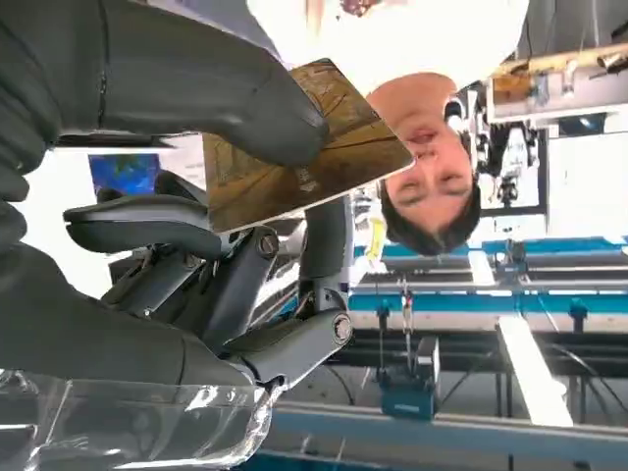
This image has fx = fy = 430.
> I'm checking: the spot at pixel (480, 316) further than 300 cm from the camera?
Yes
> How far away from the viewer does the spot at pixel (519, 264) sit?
~421 cm
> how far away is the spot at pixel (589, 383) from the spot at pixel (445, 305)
~157 cm
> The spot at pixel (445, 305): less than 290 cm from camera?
No
